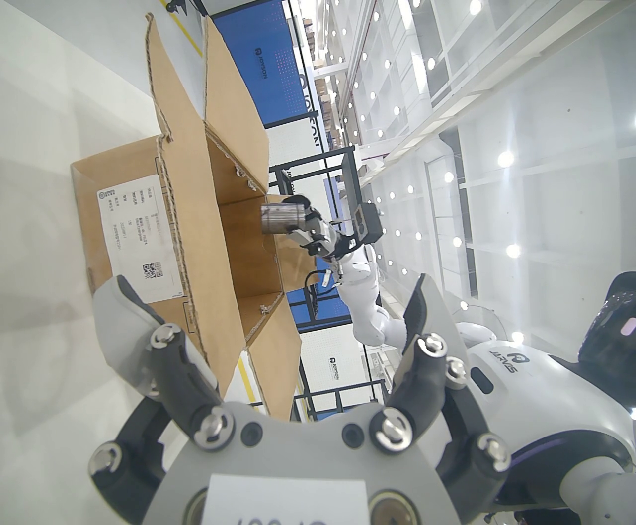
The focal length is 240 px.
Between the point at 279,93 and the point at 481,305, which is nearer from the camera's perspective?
the point at 279,93

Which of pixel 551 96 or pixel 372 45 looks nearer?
pixel 551 96

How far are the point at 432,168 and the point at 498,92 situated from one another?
1.734m

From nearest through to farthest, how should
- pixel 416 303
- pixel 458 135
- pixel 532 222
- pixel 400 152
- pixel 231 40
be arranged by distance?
1. pixel 416 303
2. pixel 231 40
3. pixel 532 222
4. pixel 458 135
5. pixel 400 152

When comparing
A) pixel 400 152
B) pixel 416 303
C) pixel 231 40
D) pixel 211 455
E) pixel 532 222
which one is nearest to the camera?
pixel 211 455

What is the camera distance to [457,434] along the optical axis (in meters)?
0.070

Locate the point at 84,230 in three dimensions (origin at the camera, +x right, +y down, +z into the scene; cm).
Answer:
(-24.0, -4.0, 24.7)

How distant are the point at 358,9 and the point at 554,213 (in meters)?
5.433

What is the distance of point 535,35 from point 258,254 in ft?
15.275

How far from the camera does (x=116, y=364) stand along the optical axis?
0.072 meters

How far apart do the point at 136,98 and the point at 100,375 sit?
16.84 inches

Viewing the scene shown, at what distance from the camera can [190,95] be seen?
2.043m

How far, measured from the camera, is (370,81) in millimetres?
5658

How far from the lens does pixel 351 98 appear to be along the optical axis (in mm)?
6156

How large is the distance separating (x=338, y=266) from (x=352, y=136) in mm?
6946

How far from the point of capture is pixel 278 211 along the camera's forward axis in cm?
42.2

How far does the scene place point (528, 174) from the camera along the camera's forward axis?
358.4 cm

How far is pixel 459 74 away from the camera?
12.435 feet

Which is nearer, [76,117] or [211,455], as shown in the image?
[211,455]

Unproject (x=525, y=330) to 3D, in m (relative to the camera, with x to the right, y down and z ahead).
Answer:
(4.040, 1.155, 4.105)

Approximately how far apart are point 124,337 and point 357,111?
24.820ft

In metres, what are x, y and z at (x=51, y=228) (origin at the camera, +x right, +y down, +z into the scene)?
(-0.244, -0.037, 0.213)

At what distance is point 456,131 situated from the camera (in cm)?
453.2
